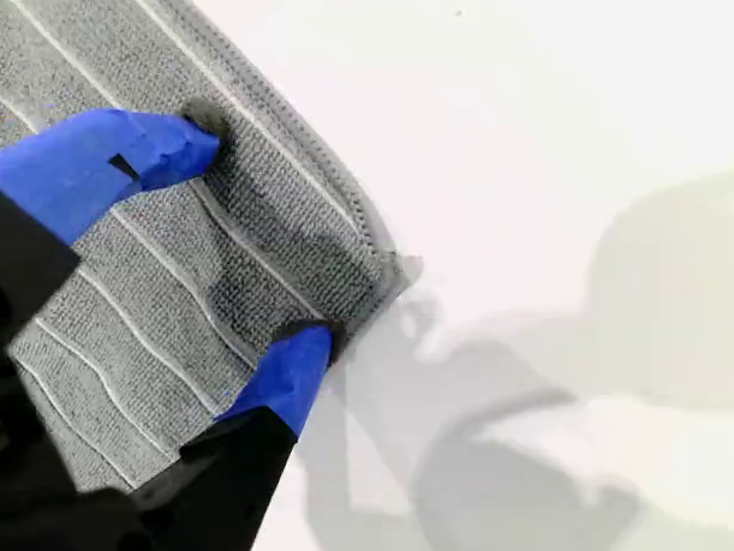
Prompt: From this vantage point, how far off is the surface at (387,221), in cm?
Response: ~14.2 centimetres.

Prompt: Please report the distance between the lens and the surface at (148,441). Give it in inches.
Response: ~7.4 inches.

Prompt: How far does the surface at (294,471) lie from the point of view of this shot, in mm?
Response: ~180 millimetres.

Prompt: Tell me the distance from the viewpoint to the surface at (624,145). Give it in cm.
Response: ~11.6 centimetres.

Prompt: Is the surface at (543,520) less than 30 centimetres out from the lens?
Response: Yes.

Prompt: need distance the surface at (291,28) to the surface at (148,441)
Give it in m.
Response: ~0.142 metres.

